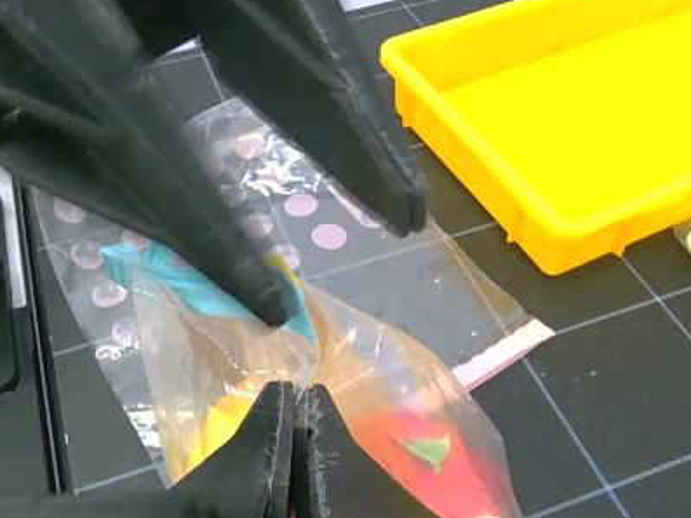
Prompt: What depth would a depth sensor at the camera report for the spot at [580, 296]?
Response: 47.1 cm

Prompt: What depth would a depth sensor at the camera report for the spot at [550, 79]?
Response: 63.1 cm

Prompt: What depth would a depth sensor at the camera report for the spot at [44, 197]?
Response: 54.2 cm

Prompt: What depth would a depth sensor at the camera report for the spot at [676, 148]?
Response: 56.6 cm

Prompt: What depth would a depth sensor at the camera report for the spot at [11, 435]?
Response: 39.7 cm

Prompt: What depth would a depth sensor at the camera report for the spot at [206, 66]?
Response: 66.0 cm

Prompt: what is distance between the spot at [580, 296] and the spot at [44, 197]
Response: 41.5 cm

